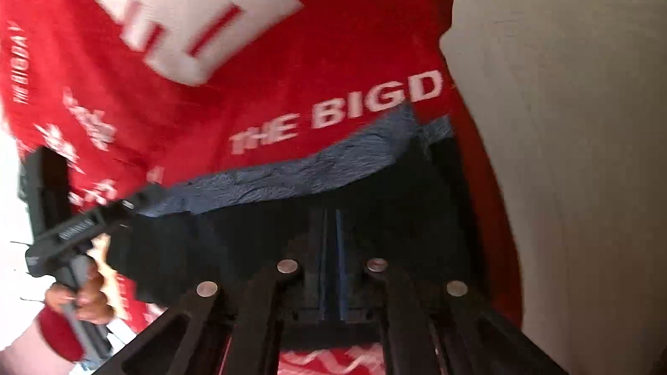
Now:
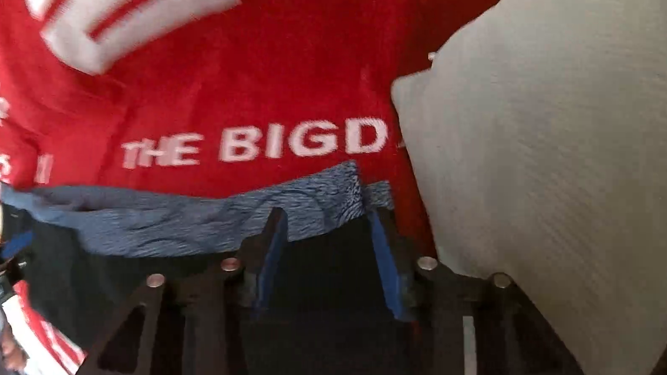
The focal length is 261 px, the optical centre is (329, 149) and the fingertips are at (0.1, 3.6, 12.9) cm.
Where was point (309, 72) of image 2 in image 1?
[372, 47]
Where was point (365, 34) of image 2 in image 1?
[405, 6]
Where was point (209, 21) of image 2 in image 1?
[284, 24]
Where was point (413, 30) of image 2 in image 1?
out of view
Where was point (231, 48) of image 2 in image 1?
[306, 41]
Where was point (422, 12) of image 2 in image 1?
out of view
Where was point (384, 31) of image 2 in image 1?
[417, 0]
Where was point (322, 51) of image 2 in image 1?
[377, 28]
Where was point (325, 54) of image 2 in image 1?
[380, 29]
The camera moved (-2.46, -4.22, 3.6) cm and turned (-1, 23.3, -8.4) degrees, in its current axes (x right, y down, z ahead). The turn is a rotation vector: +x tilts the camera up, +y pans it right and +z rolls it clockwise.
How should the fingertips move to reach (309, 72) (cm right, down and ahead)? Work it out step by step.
In image 1: (372, 47)
Lens distortion: too large to triangulate
Depth by eye ≈ 19.2 cm
Right of the camera ≈ -1.5 cm
Down from the camera ≈ -5.9 cm
Offset = (right, down, depth) - fingertips = (-1.5, -5.9, 19.2) - (0.1, 3.6, 12.9) = (-1.6, -9.5, 6.3) cm
Between the fingers? no
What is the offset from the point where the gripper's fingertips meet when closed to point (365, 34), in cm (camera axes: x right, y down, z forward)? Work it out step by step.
In image 1: (405, 6)
Lens distortion: too large to triangulate
Depth by eye ≈ 17.0 cm
Right of the camera ≈ 2.5 cm
Down from the camera ≈ -8.1 cm
Offset = (right, down, depth) - fingertips = (2.5, -8.1, 17.0) - (0.1, 3.6, 12.9) = (2.4, -11.7, 4.1) cm
Between the fingers? no
